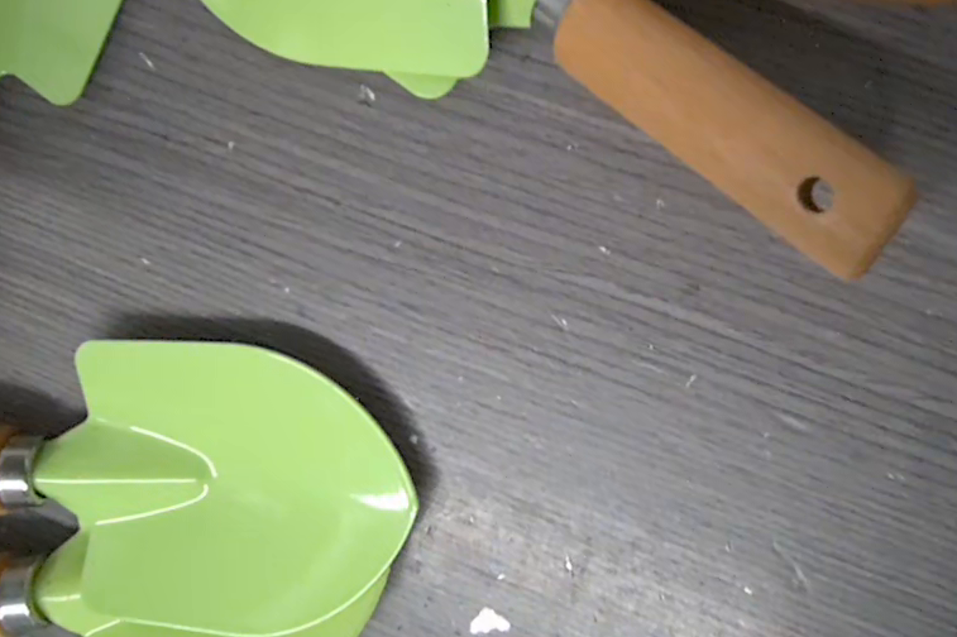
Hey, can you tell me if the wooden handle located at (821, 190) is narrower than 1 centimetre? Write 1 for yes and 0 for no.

0

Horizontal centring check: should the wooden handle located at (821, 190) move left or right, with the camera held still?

left

